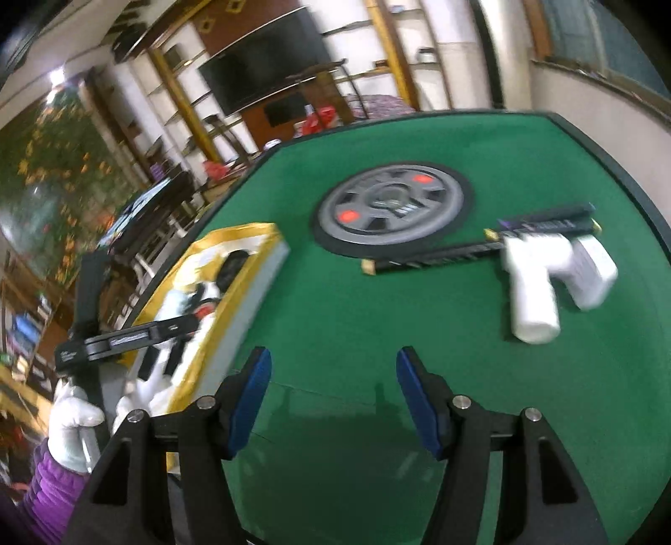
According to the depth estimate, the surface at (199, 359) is 19 centimeters from the camera.
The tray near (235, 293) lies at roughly 23 centimeters from the camera.
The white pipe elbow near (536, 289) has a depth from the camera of 14 centimeters.
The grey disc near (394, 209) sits 30 centimeters from the camera.
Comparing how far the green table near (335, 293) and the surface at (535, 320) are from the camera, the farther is the green table near (335, 293).
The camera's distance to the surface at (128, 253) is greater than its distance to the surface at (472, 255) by 101 centimeters.
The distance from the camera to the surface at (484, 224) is 24 centimeters.
